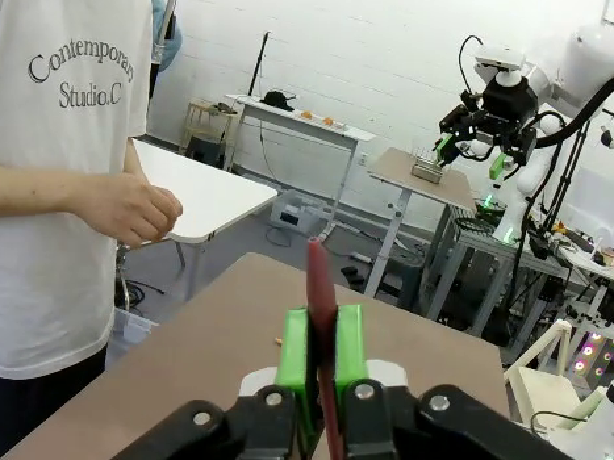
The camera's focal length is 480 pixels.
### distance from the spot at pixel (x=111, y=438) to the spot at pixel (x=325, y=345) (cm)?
46.2 centimetres

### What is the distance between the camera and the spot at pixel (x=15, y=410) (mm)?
613 millimetres

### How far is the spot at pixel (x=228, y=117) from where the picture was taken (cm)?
387.7 centimetres

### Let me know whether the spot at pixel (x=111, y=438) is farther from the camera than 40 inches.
No

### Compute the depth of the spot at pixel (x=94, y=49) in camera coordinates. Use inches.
20.8 inches

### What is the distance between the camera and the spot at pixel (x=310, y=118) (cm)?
347.7 centimetres

